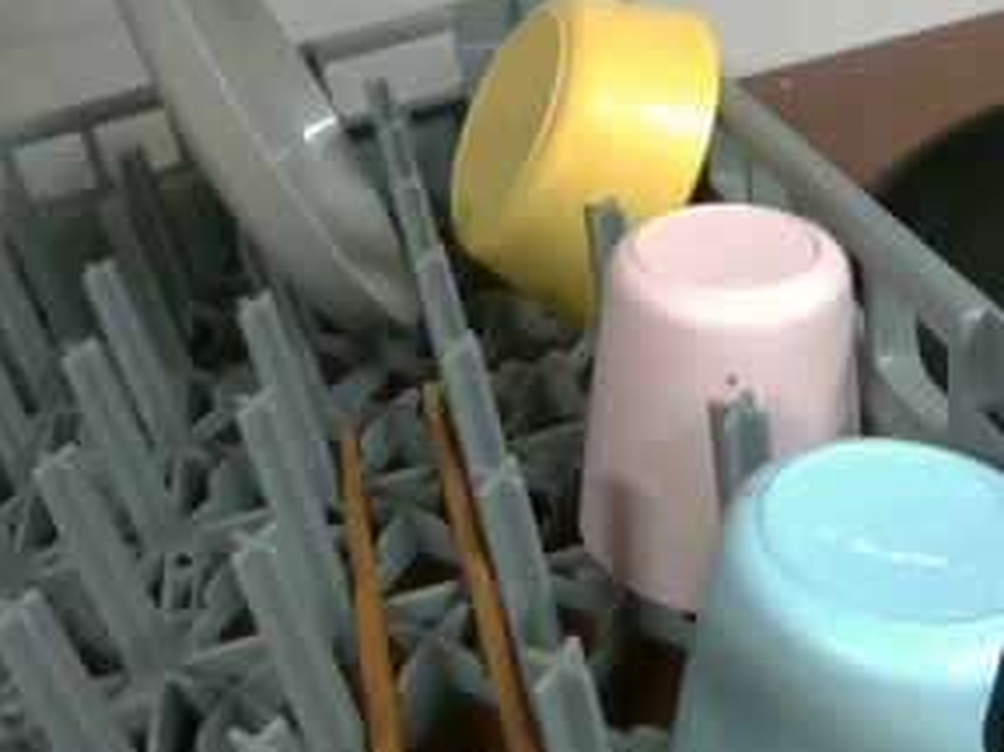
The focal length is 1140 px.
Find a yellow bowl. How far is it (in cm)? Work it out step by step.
Position in the image: (596, 96)
Edges: (515, 280), (653, 4)
Apparent size = sqrt((653 - 515)^2 + (280 - 4)^2) = 309 px
Actual size: about 10.3 cm
Distance from the camera = focal length * actual size / apparent size = 1140 * 10.3 / 309 = 38.0 cm
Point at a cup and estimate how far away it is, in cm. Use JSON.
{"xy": [729, 320], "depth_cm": 25.3}
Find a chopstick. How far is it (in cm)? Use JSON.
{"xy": [386, 736], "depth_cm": 27.4}
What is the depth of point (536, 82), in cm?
37.8
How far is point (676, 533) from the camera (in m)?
0.279
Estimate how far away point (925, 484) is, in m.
0.193
